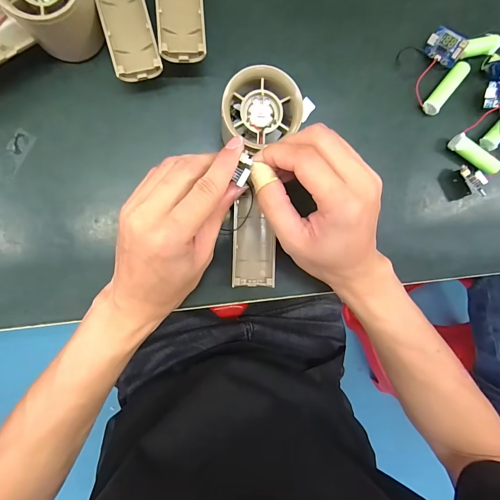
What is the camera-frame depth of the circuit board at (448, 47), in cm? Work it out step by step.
Edge pixels: (428, 37), (459, 55)
Real size across the line of sight ~ 3.1 cm
Size in pixels = sqrt((459 - 428)**2 + (55 - 37)**2) = 36 px
Focal length ~ 310 px
Distance from the camera = focal length * real size / size in pixels = 310 * 3.1 / 36 = 26.7 cm
